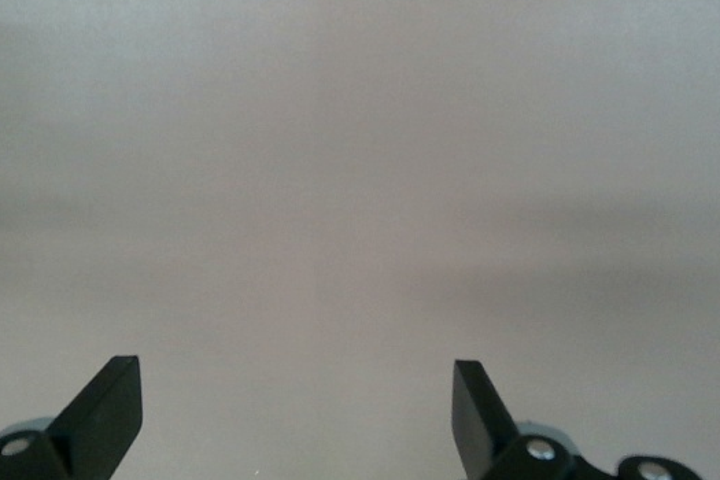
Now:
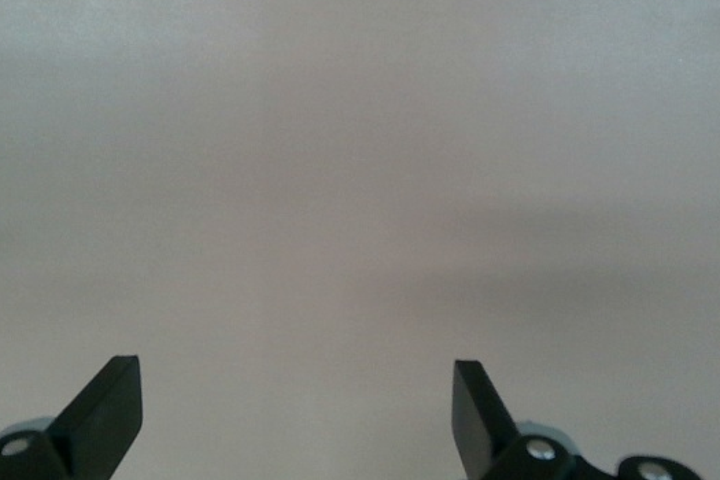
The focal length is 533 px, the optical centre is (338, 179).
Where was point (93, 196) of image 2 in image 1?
[148, 168]
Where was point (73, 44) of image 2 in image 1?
[128, 15]
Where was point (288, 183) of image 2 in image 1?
[342, 155]
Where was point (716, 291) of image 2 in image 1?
out of view
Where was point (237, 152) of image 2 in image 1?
[291, 123]
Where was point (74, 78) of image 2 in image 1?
[129, 50]
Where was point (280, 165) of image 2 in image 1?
[334, 136]
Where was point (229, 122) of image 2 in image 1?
[282, 93]
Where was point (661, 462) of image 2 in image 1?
on the gripper
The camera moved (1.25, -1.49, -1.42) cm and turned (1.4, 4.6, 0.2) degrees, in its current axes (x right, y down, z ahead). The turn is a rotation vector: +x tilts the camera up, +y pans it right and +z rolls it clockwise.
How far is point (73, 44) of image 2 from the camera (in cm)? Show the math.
Match in image 1: (128, 15)
Lens distortion: small
With the camera's turn undone = (128, 15) rotated by (-1.4, -4.6, -0.2) degrees = (78, 24)
Parallax in y = 24 − 44 = -20 px
Pixels from centre = 24 − 179 = -155 px
Depth = (focal length × move down − pixels from centre × move ahead) / parallax = (533 × (-1.49) − (-155) × (-1.42)) / (-20) = (-794.17 − 220.1) / (-20) = -1014.27 / (-20) = 50.7 cm
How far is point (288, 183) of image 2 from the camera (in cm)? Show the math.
Match in image 1: (342, 155)
Lens distortion: small
With the camera's turn undone = (342, 155) rotated by (-1.4, -4.6, -0.2) degrees = (299, 168)
Parallax in y = 168 − 183 = -15 px
Pixels from centre = 168 − 179 = -11 px
Depth = (focal length × move down − pixels from centre × move ahead) / parallax = (533 × (-1.49) − (-11) × (-1.42)) / (-15) = (-794.17 − 15.62) / (-15) = -809.79 / (-15) = 54.0 cm
